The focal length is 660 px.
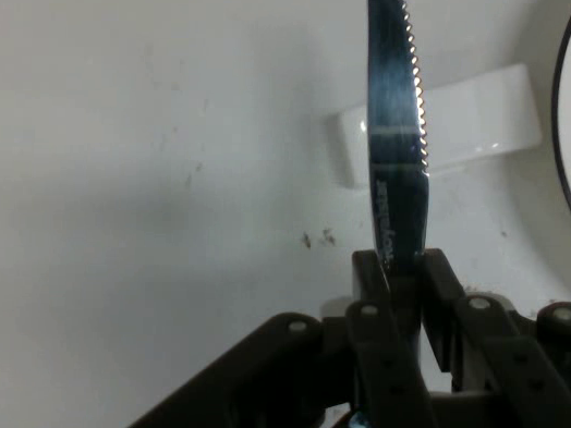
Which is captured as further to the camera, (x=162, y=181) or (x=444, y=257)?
(x=162, y=181)

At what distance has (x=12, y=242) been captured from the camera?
0.294 metres

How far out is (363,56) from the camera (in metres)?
0.270

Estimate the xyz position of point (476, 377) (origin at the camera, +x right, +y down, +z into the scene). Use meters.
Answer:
(0.037, 0.032, 0.128)

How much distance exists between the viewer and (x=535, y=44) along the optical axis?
260mm

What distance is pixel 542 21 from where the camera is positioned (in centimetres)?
25.9

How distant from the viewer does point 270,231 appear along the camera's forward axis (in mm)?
278

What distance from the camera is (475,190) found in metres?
0.265

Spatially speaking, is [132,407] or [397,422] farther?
[132,407]

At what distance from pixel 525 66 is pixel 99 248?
0.619ft

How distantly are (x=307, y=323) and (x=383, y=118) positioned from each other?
6.3cm

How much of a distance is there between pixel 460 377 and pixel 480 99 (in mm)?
134

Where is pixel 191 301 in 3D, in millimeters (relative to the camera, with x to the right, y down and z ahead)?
(-40, 38, 284)

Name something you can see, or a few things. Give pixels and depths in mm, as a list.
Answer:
- knife [397,114]: 176 mm

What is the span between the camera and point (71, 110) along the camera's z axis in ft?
0.944

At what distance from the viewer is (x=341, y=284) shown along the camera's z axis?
0.275m

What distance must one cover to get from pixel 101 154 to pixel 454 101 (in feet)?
0.489

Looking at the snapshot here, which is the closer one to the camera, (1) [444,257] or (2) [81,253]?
(1) [444,257]
